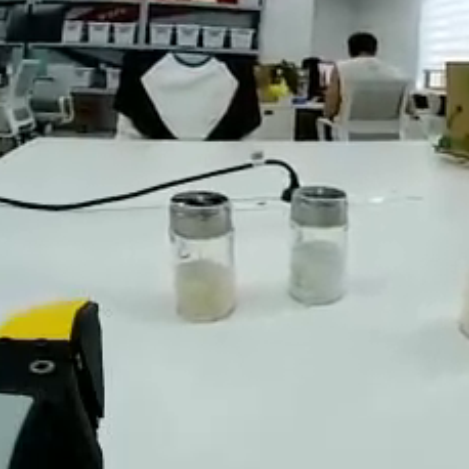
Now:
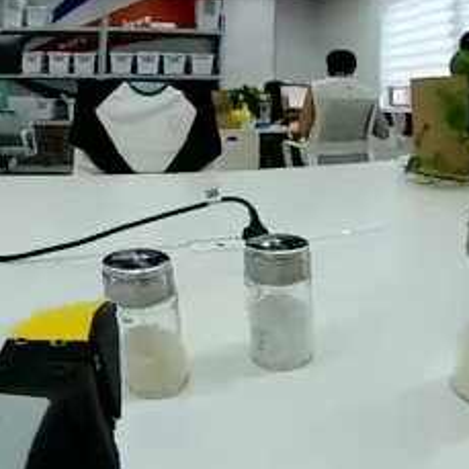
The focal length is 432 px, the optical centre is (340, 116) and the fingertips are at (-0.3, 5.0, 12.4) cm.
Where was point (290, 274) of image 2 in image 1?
[330, 219]
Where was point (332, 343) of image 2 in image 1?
[361, 285]
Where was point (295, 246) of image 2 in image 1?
[336, 196]
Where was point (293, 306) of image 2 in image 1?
[330, 250]
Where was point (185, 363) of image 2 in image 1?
[234, 291]
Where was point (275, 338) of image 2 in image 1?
[311, 277]
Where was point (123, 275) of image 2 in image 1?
[189, 210]
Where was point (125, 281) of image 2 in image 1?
[190, 215]
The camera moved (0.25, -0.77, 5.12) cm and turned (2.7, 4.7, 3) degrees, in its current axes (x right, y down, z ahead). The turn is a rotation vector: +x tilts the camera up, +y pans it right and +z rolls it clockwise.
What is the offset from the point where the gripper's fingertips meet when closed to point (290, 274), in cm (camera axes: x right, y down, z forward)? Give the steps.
Same point in image 1: (330, 219)
Lens distortion: too large to triangulate
Depth ≈ 25.5 cm
Right of the camera ≈ -3.1 cm
Down from the camera ≈ 9.8 cm
Offset = (right, down, depth) - fingertips = (-3.1, 9.8, 25.5) - (-0.3, 5.0, 12.4) = (-2.8, 4.8, 13.1) cm
Between the fingers? no
